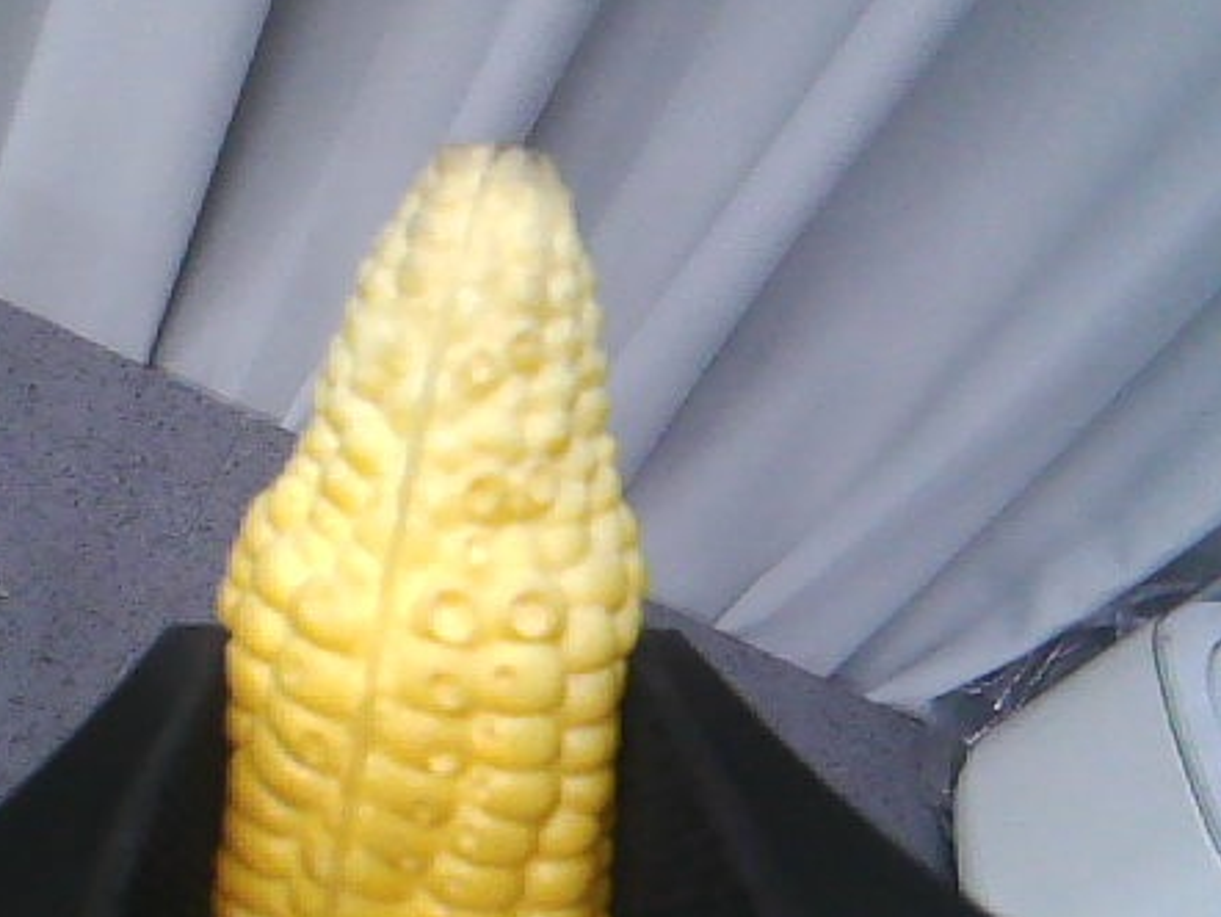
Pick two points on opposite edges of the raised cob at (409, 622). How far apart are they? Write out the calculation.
Physical span ≈ 3.4 cm
Edge pixels: (222, 618), (639, 628)
Span in the image = √((639 - 222)² + (628 - 618)²) = 417 px
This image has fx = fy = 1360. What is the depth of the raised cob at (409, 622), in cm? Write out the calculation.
Depth = focal length × physical span / span in the image = 1360 × 3.4 / 417 = 11.1 cm
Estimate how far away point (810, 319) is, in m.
0.62
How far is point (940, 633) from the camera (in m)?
0.69
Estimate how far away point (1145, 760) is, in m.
0.56
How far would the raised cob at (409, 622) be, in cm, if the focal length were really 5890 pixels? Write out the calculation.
Depth = focal length × physical span / span in the image = 5890 × 3.4 / 417 = 48.0 cm
